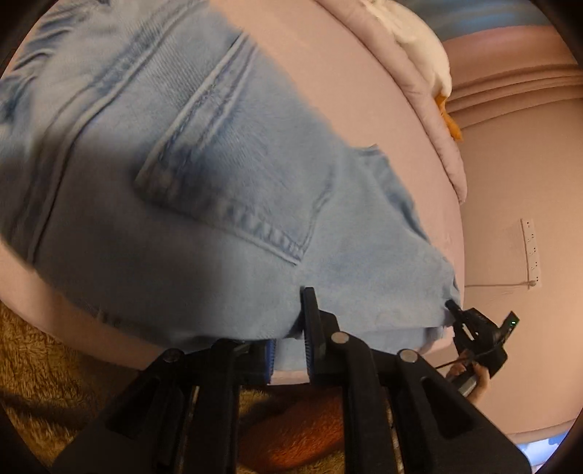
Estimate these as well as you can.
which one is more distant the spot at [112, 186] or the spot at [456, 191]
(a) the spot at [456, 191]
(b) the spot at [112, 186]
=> (a) the spot at [456, 191]
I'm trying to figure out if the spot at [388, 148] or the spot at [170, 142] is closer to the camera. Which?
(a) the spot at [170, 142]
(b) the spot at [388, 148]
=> (a) the spot at [170, 142]
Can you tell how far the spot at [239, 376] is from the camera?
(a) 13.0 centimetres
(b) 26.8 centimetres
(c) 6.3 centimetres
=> (c) 6.3 centimetres
